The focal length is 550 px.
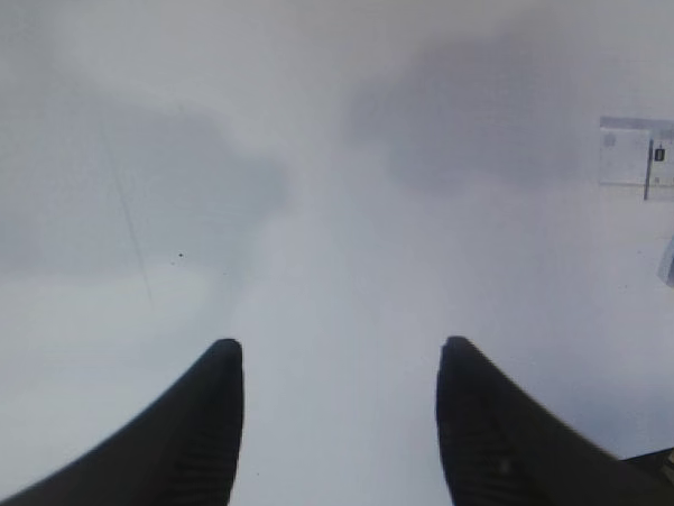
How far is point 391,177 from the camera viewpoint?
23.9cm

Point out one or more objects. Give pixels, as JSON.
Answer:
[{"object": "clear ruler", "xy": [644, 153]}]

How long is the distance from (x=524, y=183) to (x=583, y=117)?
0.040m

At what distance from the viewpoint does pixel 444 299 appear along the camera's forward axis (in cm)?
25.0

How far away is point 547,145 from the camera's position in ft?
0.811

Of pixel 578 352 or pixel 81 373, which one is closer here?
pixel 81 373

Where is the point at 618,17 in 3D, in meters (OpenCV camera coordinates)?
(0.124, -0.104, 0.243)

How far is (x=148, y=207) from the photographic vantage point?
8.95 inches

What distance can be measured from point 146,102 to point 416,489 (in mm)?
209

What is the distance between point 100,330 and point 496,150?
18.7 cm

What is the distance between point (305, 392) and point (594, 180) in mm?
162

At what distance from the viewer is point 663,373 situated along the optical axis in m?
0.271

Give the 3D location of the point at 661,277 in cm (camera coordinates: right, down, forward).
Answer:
(15.2, 1.1, 26.4)

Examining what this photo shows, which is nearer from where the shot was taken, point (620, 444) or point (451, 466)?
point (451, 466)

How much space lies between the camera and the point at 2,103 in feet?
0.706

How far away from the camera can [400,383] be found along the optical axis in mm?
253

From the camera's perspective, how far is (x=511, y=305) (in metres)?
0.255
